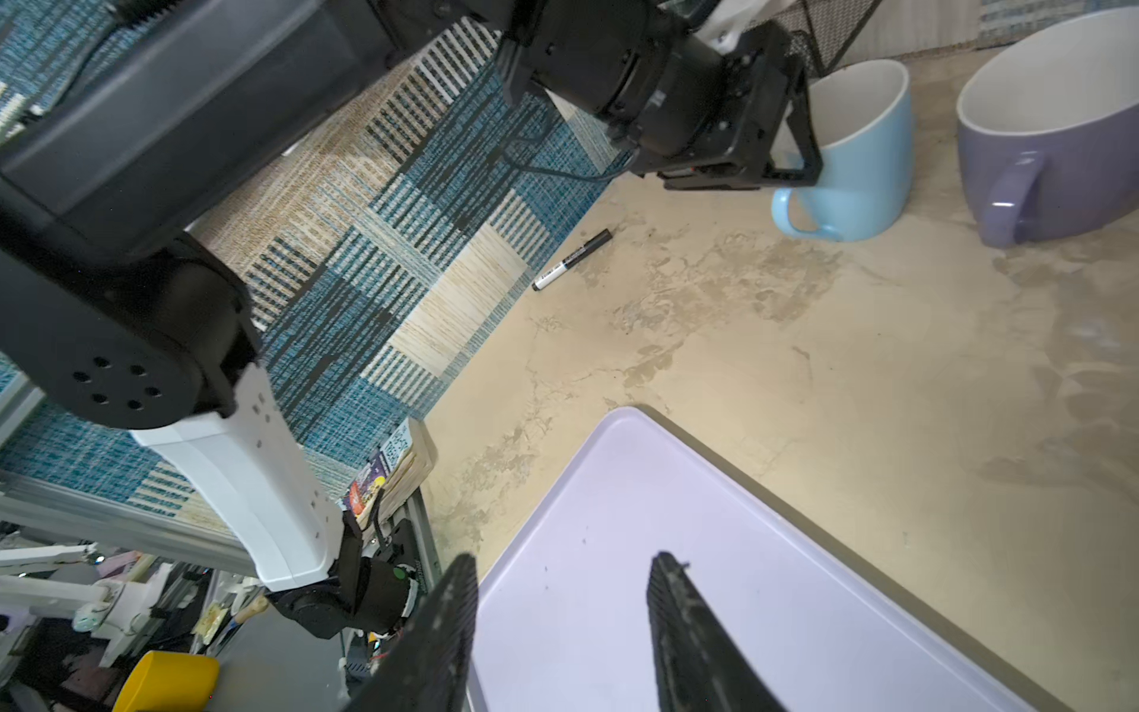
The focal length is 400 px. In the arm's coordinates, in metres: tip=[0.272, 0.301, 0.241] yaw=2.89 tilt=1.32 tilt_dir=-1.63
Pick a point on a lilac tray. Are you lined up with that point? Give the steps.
Lilac tray: pixel (836, 648)
Going straight down, the gripper lands at: (802, 691)
Error right in the image ~ 0.025 m
Error up in the image ~ 0.015 m
Image right, in the arm's axes = (cos(yaw), sin(yaw)) = (cos(2.89), sin(2.89)) = (-0.969, 0.249)
Image up, in the arm's axes = (-sin(yaw), cos(yaw)) = (-0.249, -0.969)
Move = error right * image right + error up * image up = 0.025 * (-0.969, 0.249) + 0.015 * (-0.249, -0.969) = (-0.028, -0.008) m
Goal = tip + move = (0.272, 0.301) + (-0.028, -0.008) = (0.244, 0.293) m
Distance to move = sqrt((-0.028)**2 + (-0.008)**2) = 0.029 m
Lined up (within 0.02 m)? 0.029 >= 0.02, so no
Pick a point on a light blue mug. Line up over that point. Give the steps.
Light blue mug: pixel (860, 99)
Going straight down, the gripper lands at: (802, 691)
Error right in the image ~ 0.197 m
Error up in the image ~ 0.315 m
Image right, in the arm's axes = (cos(yaw), sin(yaw)) = (cos(2.89), sin(2.89)) = (-0.969, 0.249)
Image up, in the arm's axes = (-sin(yaw), cos(yaw)) = (-0.249, -0.969)
Move = error right * image right + error up * image up = 0.197 * (-0.969, 0.249) + 0.315 * (-0.249, -0.969) = (-0.269, -0.256) m
Goal = tip + move = (0.272, 0.301) + (-0.269, -0.256) = (0.003, 0.045) m
Distance to move = sqrt((-0.269)**2 + (-0.256)**2) = 0.371 m
Lined up to begin with (within 0.02 m)? 0.371 >= 0.02, so no
